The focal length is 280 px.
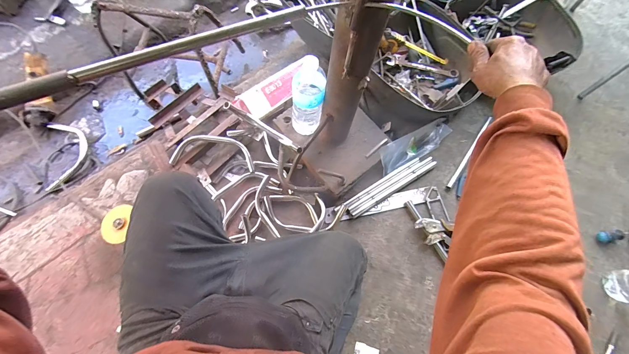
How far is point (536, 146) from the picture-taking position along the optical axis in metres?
0.295

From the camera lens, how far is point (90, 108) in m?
1.041

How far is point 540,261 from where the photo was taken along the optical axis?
0.243 metres

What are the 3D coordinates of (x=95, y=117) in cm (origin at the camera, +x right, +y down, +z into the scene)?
(-81.8, -22.2, 103.1)

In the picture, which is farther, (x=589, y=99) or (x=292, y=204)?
(x=589, y=99)

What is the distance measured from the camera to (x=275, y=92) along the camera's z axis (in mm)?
827

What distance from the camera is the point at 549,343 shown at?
20.6cm

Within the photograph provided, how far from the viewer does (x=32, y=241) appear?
2.424 ft

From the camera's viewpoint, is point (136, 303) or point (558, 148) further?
point (136, 303)

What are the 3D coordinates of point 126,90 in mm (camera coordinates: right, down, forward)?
(-733, -337, 1076)

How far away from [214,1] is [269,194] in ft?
3.193

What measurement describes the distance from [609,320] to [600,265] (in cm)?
14.2

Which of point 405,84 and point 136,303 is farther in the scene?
point 405,84

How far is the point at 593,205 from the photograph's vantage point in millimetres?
829

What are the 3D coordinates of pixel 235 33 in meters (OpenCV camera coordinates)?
(-0.106, -0.193, 0.370)

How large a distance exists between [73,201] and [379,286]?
88.6 centimetres

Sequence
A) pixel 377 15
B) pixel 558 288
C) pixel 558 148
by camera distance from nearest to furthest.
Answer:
1. pixel 558 288
2. pixel 558 148
3. pixel 377 15

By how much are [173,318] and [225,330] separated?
11.3 centimetres

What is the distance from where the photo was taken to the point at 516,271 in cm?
25.1

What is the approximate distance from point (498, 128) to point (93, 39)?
145.9 centimetres

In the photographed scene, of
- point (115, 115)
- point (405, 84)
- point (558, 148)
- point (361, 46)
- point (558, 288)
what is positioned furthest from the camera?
point (115, 115)

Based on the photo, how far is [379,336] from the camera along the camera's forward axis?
699 millimetres

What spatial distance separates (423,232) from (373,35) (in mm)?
534
